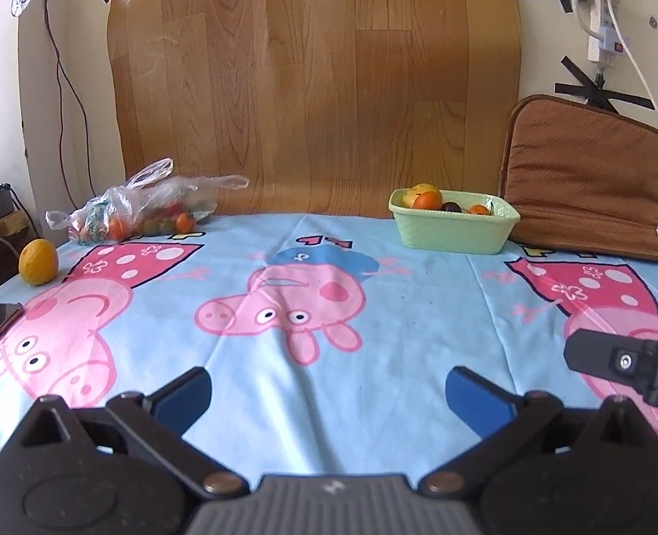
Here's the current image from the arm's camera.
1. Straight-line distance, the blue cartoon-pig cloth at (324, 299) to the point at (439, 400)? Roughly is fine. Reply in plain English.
It comes to 159 mm.
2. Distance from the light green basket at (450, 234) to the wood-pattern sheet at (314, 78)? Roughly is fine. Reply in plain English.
Estimated: 345 mm.
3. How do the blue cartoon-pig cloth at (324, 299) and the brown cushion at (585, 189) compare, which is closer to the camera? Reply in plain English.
The blue cartoon-pig cloth is nearer the lens.
